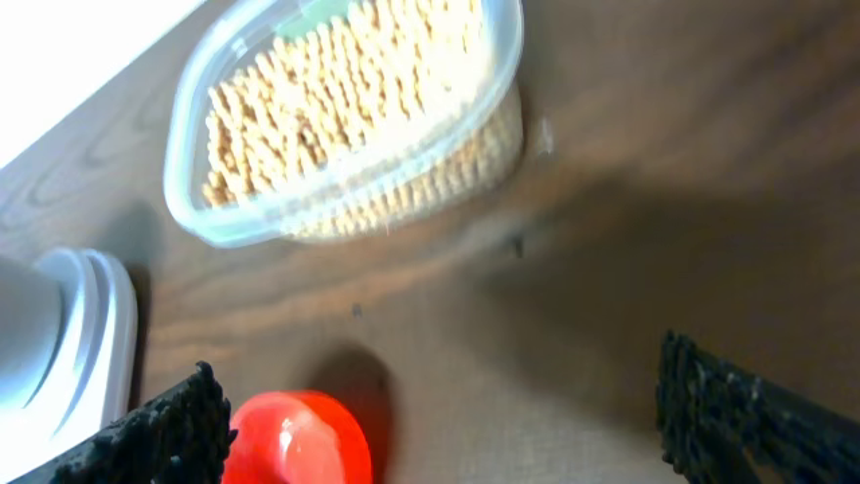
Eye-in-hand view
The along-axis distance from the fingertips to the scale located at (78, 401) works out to 4.9 in.
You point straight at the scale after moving 8.3 in left and 5.0 in down.
